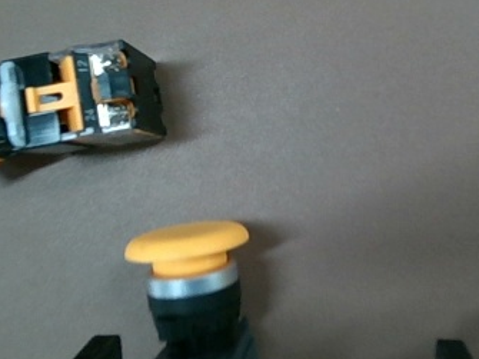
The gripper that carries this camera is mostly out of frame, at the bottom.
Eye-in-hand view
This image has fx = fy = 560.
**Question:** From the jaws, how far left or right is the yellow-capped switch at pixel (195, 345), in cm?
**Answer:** Roughly 2.8 centimetres left.

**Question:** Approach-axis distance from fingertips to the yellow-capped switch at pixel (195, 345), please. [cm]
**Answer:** The yellow-capped switch at pixel (195, 345) is 0.8 centimetres ahead.

